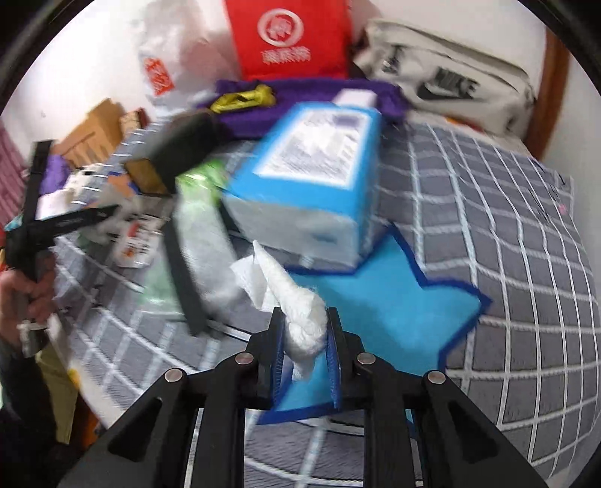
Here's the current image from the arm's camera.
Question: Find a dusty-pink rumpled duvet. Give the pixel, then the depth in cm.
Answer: This image doesn't seem to have a dusty-pink rumpled duvet in it.

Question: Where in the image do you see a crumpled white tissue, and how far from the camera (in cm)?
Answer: (297, 312), 10 centimetres

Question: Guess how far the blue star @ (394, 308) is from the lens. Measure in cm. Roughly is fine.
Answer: The depth is 14 centimetres.

